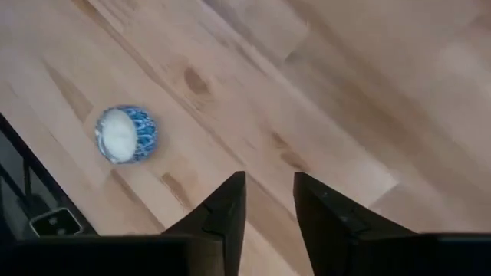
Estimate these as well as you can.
How far must you still advance to be level with the blue-patterned wax cup at (146, 127)? Roughly is fine.
roughly 15cm
How far must you still advance to be level with the blue patterned candle cup at (125, 126)? Roughly is fine.
roughly 15cm
Verify: TCP axis passes within 5cm of the blue-patterned wax cup at (146, 127). Return a boolean.
false
In which lateral direction, left or right, does the blue patterned candle cup at (125, 126) sit relative to the gripper?
left
